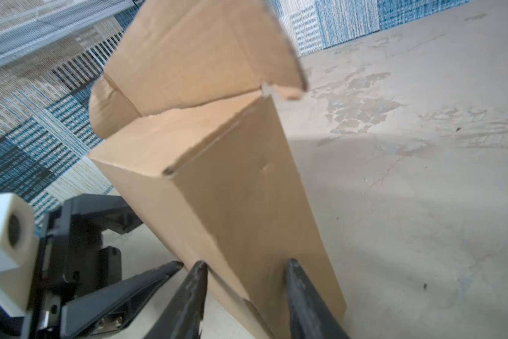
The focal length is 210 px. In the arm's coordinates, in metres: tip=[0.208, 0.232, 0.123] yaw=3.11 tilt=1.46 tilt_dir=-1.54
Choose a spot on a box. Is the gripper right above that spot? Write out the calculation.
Box: pixel (193, 156)
Where the gripper would land: (243, 274)
Gap right in the picture ≈ 0.016 m, ignoring height (the point only appears left of the landing spot because of the viewpoint)
Gap up in the picture ≈ 0.001 m
Picture right, in the arm's axes = (cos(yaw), sin(yaw)) = (cos(3.11), sin(3.11)) = (-1.000, 0.032)
Picture up, in the arm's axes = (-sin(yaw), cos(yaw)) = (-0.032, -1.000)
Move = gap right * picture right + gap up * picture up = 0.016 * (-1.000, 0.032) + 0.001 * (-0.032, -1.000) = (-0.016, 0.000) m
Goal = tip + move = (0.208, 0.232) + (-0.016, 0.000) = (0.192, 0.232) m
Length of the move = sqrt((-0.016)^2 + 0.000^2) = 0.016 m
Lined up (within 0.02 m)? 0.016 < 0.02, so yes
